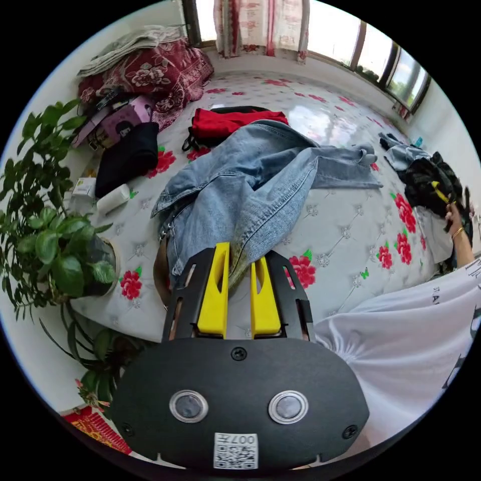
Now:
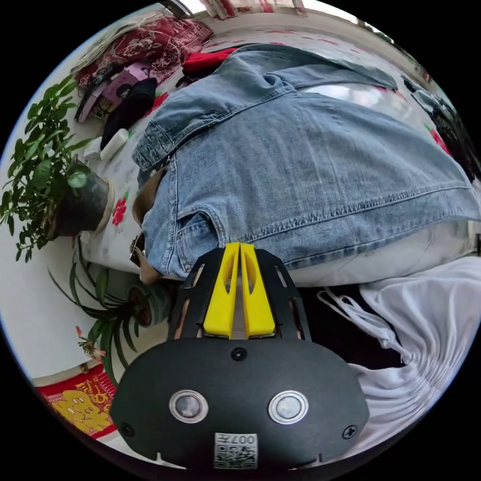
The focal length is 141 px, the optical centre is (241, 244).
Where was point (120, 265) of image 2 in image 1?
[136, 334]
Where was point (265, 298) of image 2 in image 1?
moved
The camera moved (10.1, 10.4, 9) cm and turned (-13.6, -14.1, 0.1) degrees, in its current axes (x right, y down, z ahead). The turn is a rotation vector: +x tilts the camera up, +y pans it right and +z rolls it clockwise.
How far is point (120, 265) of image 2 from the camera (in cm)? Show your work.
Same point in image 1: (136, 334)
Lens distortion: too large to triangulate
Depth by eye ≈ 26.1 cm
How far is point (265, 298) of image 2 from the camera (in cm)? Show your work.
Same point in image 1: it moved, so can't triangulate
Depth by eye ≈ 7.6 cm
